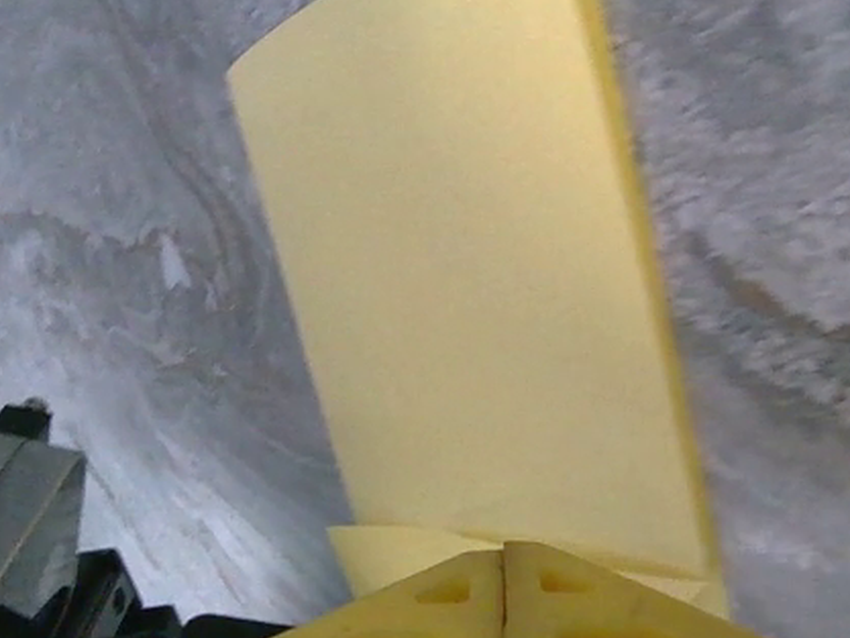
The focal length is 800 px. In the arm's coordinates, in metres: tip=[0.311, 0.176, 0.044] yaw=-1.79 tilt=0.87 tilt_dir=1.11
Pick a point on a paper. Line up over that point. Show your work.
Paper: pixel (453, 245)
Where the gripper would land: (669, 495)
Offset right in the image ≈ -0.046 m
Offset up in the image ≈ 0.030 m
Image right, in the arm's axes = (cos(yaw), sin(yaw)) = (cos(-1.79), sin(-1.79)) = (-0.217, -0.976)
Image up, in the arm's axes = (-sin(yaw), cos(yaw)) = (0.976, -0.217)
Move = offset right × image right + offset up × image up = -0.046 × (-0.217, -0.976) + 0.030 × (0.976, -0.217) = (0.039, 0.038) m
New position = tip + move = (0.311, 0.176) + (0.039, 0.038) = (0.350, 0.214) m
Distance to move = √(0.039² + 0.038²) = 0.054 m
Lined up already (within 0.02 m)? 0.054 ≥ 0.02, so no
